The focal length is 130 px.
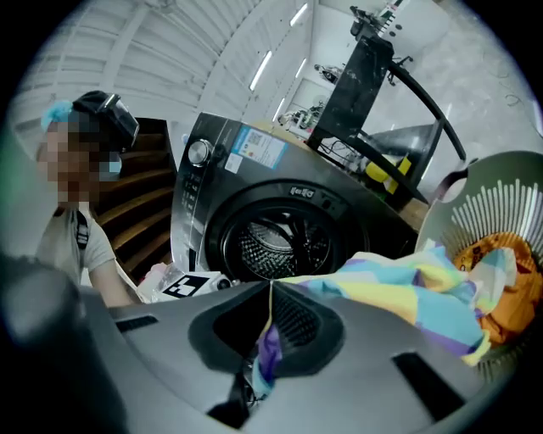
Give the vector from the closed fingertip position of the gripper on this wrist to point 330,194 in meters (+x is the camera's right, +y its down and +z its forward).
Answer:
(0.135, -0.106, 0.166)

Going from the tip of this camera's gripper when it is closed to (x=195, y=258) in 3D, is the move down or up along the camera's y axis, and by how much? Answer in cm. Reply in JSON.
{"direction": "down", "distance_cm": 8.5}

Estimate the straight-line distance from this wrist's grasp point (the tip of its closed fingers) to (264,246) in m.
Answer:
0.734

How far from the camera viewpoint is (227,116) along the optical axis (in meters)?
2.552

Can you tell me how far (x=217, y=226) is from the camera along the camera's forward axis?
0.331m

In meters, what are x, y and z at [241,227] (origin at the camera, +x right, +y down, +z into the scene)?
(-0.088, 0.026, 0.339)

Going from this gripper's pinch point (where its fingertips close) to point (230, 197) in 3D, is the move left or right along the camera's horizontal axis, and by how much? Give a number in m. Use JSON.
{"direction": "left", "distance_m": 0.097}

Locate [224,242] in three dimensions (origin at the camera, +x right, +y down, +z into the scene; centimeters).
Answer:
(-14.3, 6.9, 35.2)

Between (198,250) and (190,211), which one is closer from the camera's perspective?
(190,211)

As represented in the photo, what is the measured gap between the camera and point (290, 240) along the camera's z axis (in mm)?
823

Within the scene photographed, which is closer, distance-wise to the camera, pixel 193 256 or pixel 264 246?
pixel 193 256

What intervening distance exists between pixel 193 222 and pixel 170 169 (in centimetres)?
185.4

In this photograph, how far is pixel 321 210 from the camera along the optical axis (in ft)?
0.961

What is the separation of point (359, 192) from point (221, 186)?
0.324 m

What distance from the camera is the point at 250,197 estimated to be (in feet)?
0.975

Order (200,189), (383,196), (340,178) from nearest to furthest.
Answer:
(340,178)
(200,189)
(383,196)

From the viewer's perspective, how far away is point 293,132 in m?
0.793

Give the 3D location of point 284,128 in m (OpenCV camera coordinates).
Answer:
(0.073, -0.604, 0.754)

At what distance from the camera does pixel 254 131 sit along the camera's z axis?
0.244 metres

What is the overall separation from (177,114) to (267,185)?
2285mm

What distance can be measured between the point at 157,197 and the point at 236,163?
5.469ft

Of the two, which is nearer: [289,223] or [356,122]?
[356,122]

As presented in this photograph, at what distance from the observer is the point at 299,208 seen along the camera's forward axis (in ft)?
0.977

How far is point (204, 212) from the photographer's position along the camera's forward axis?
1.017 ft

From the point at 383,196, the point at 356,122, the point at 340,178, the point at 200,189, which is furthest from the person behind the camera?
the point at 383,196

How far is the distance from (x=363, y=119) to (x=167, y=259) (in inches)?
83.42

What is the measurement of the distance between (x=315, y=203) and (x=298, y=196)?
0.043m
